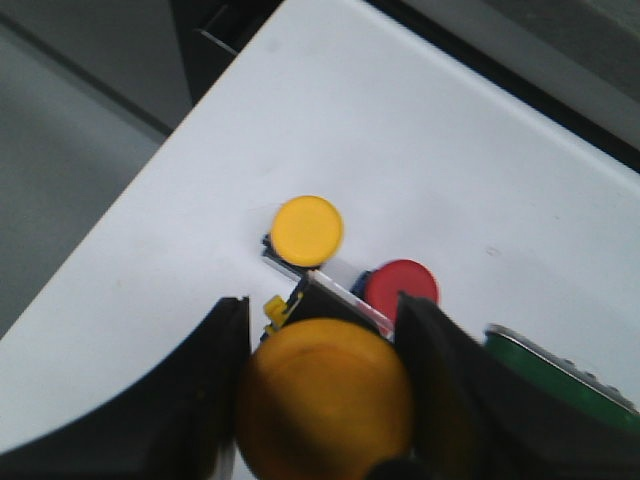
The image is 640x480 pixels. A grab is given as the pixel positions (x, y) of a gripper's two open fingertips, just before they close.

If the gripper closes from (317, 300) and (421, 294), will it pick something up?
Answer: No

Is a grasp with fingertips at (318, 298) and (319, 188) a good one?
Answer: Yes

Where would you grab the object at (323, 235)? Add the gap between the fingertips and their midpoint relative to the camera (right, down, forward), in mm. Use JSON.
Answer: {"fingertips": [[255, 220], [350, 261]], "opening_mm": 59, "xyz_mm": [-10, 13, 279]}

